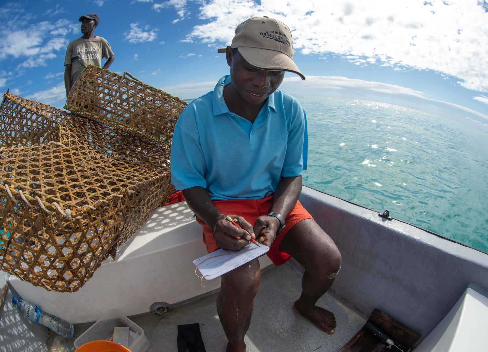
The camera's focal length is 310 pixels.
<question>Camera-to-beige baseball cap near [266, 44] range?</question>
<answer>1.01 metres</answer>
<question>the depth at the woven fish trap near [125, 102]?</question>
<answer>1.59 metres</answer>
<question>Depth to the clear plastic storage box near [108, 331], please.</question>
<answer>1.30 metres</answer>
